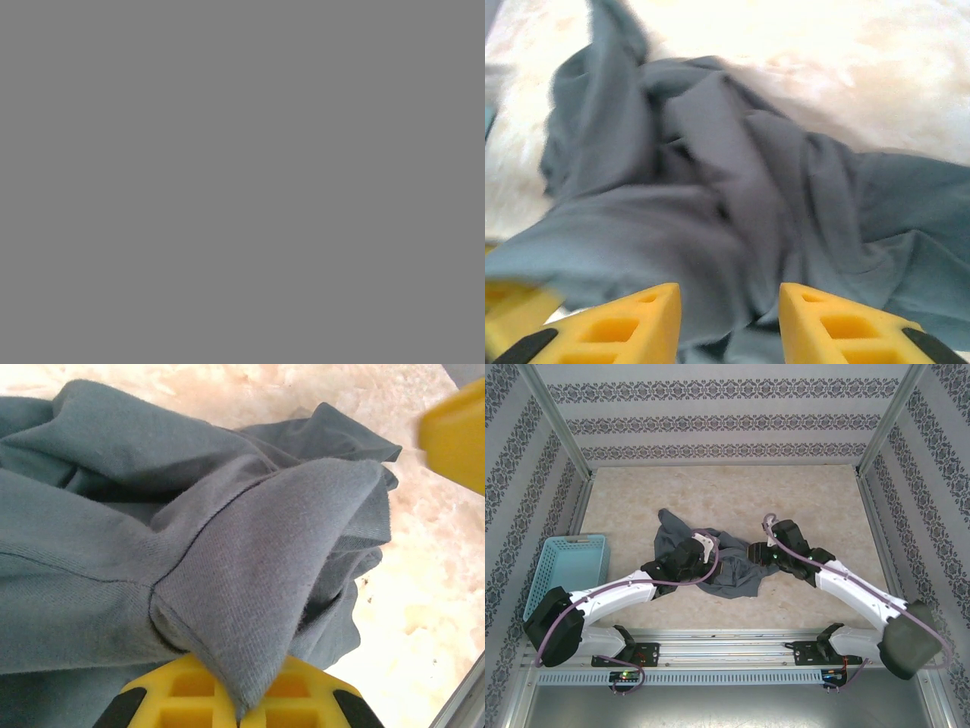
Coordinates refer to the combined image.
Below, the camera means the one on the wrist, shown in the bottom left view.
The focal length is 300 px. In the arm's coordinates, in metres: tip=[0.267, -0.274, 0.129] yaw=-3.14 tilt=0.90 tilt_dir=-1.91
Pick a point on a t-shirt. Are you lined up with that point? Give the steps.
T-shirt: at (250, 562)
Spot straight below the gripper: (169, 661)
Error right in the picture ~ -0.012 m, ignoring height (the point only appears right of the landing spot because of the viewpoint)
Error up in the picture ~ 0.019 m
Picture right, in the arm's axes = (cos(yaw), sin(yaw)) = (cos(-3.14), sin(-3.14)) = (-1.000, -0.002)
Picture up, in the arm's axes = (-sin(yaw), cos(yaw)) = (0.002, -1.000)
Move = error right * picture right + error up * picture up = -0.012 * (-1.000, -0.002) + 0.019 * (0.002, -1.000) = (0.012, -0.019) m
Goal = tip + move = (0.267, -0.274) + (0.012, -0.019) = (0.279, -0.293) m
Distance to move = sqrt(0.012**2 + (-0.019)**2) = 0.022 m
Lined up (within 0.02 m)? 0.022 >= 0.02, so no
